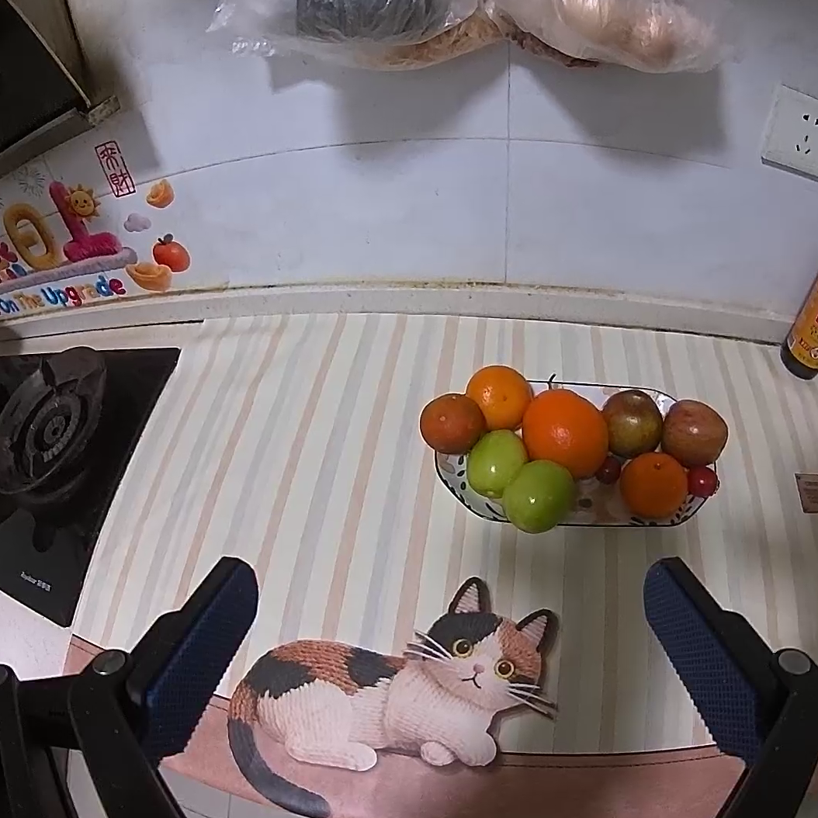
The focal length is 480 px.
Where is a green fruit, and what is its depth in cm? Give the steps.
Pixel: (537, 502)
Edge pixels: (515, 526), (564, 467)
Span in pixels = √((564 - 515)² + (526 - 467)²) = 77 px
Real span ≈ 6.0 cm
Depth = focal length × real span / span in pixels = 480 × 6.0 / 77 = 37.4 cm
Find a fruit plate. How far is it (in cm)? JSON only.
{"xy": [597, 505], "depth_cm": 41.1}
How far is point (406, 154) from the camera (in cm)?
41.4
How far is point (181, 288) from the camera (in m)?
0.584
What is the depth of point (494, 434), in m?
0.409
